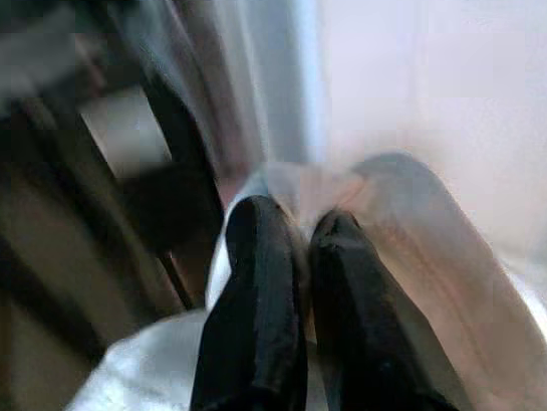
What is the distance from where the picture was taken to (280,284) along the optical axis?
6.5cm

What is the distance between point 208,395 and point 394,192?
0.073 meters

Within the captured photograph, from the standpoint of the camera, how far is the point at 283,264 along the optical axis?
70 millimetres

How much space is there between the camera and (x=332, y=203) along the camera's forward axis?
0.334ft

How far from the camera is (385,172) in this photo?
0.382ft

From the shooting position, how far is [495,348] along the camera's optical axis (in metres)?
0.086

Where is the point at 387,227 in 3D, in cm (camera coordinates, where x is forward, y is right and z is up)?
(10.5, 2.9, -0.6)

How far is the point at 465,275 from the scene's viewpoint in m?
0.097

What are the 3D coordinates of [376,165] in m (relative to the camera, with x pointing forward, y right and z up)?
(0.120, 0.030, 0.012)

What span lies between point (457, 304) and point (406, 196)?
31 mm

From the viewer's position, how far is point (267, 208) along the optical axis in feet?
0.289

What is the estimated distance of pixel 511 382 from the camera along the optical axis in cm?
8.1

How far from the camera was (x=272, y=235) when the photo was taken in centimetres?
7.8

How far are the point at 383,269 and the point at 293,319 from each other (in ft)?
0.071

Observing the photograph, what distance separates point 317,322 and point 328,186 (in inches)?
1.59

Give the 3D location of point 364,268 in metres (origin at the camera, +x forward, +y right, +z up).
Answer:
(0.071, 0.016, -0.011)

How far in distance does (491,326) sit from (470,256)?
0.018 meters

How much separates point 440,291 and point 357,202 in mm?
29
